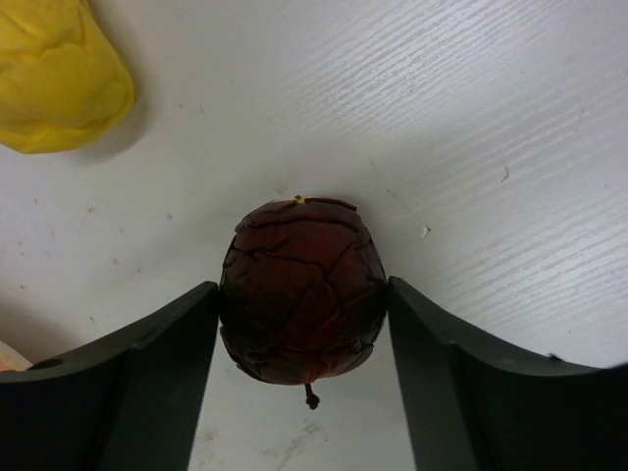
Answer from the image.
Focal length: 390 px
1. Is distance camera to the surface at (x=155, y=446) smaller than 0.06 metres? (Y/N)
N
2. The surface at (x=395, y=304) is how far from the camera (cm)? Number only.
12.8
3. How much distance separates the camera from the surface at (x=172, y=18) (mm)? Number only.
164
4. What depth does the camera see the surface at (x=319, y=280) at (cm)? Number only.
12.4
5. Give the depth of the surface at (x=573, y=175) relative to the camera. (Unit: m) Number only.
0.147
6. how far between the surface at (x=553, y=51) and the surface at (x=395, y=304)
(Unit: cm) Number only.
10.8
